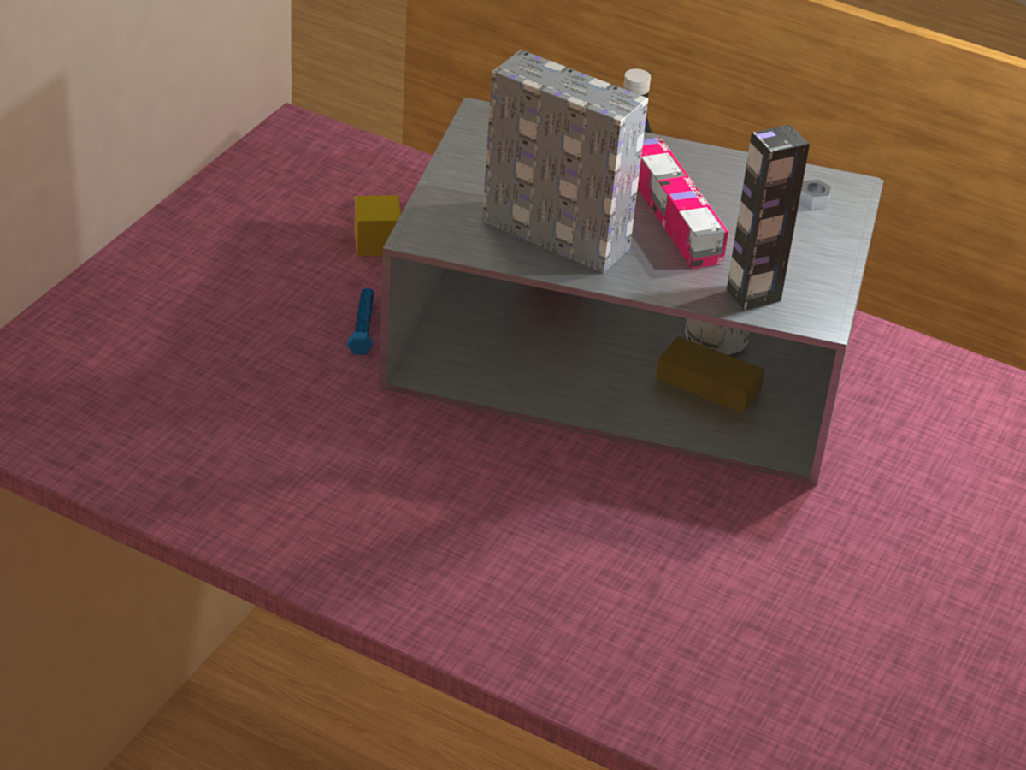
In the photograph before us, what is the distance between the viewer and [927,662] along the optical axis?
203.2 centimetres

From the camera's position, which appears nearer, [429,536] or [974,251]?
[429,536]

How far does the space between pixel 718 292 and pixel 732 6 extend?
2.310ft

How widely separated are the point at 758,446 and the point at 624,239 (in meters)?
0.274

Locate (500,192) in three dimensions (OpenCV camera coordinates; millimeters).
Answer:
(-13, -203, 2186)

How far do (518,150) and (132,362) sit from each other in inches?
20.06

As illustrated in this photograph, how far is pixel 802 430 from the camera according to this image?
7.468 ft

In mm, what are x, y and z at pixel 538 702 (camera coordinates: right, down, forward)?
(24, 300, 1960)

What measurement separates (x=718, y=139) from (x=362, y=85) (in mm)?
1699

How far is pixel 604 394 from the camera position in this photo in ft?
7.554

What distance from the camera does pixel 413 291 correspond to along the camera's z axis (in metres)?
2.325

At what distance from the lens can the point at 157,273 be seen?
7.993 ft

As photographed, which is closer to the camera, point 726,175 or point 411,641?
point 411,641

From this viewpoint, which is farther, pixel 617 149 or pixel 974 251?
pixel 974 251

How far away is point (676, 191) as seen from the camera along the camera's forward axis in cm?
221.8

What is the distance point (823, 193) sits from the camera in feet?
7.472

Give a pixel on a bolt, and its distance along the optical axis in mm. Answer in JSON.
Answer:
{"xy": [362, 323], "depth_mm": 2356}

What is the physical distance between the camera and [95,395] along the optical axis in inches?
89.00

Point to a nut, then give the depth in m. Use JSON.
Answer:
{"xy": [815, 194], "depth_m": 2.275}
